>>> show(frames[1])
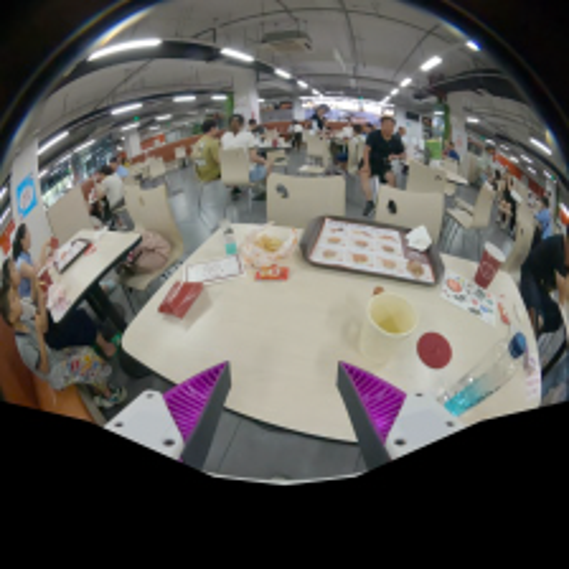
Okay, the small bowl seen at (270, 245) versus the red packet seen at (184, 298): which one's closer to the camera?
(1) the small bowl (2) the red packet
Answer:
2
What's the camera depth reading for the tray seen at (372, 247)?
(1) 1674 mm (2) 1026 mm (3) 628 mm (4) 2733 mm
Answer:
3
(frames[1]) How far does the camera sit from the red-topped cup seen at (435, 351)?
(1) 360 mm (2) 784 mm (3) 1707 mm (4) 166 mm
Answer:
1
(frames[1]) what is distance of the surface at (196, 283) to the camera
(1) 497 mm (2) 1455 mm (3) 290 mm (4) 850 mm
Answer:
1
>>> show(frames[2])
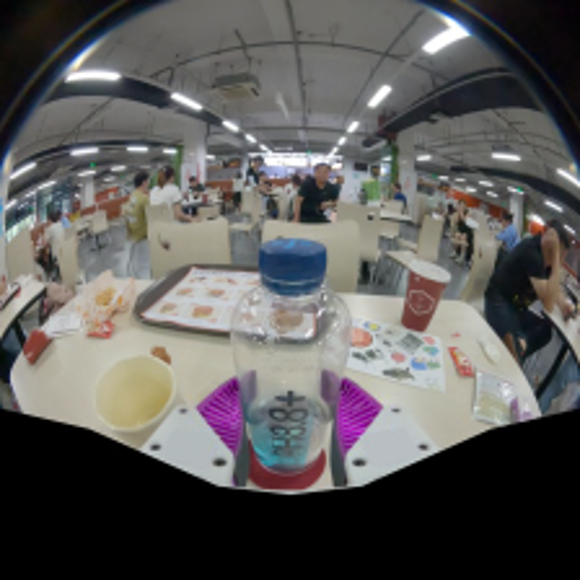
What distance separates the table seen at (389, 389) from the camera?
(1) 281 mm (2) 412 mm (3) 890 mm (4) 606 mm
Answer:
1
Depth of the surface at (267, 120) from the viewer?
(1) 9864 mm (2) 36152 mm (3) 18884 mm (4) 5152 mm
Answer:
4
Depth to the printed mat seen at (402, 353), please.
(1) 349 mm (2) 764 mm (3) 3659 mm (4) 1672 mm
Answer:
1
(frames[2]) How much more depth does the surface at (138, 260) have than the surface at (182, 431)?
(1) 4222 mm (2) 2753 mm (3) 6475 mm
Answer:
2
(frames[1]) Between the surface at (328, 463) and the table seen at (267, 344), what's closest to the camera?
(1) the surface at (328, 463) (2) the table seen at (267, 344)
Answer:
2
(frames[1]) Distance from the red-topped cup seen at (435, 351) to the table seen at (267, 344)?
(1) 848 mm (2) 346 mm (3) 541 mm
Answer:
2
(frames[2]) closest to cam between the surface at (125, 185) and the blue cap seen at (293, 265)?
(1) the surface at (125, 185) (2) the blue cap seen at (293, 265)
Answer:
2
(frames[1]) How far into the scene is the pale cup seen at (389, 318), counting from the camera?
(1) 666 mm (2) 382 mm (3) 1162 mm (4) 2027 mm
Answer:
2
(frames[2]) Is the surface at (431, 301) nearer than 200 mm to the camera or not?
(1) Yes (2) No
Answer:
2
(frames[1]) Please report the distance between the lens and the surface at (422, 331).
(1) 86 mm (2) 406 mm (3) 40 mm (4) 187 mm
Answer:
2
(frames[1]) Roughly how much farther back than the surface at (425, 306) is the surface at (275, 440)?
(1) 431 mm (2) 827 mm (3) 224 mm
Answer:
1
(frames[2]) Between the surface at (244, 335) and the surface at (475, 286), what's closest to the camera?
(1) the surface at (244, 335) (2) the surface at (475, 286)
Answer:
1
